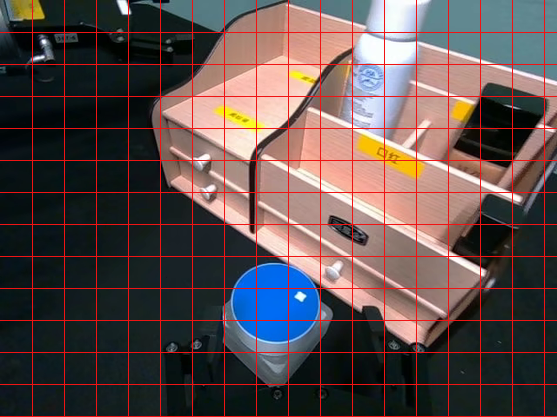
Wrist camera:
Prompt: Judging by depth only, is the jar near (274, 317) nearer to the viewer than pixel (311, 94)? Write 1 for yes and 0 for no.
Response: 1

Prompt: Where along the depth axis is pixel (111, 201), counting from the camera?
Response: around 330 millimetres

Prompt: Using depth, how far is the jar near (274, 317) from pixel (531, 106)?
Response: around 198 millimetres

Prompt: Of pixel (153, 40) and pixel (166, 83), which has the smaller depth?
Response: pixel (153, 40)

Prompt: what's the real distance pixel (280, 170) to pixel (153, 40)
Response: around 190 millimetres

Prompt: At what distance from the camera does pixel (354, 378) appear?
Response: around 233 millimetres

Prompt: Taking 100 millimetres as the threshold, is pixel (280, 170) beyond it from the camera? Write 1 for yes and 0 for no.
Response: 1

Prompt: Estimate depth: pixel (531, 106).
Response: around 203 millimetres

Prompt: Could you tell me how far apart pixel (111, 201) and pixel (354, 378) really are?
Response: around 265 millimetres

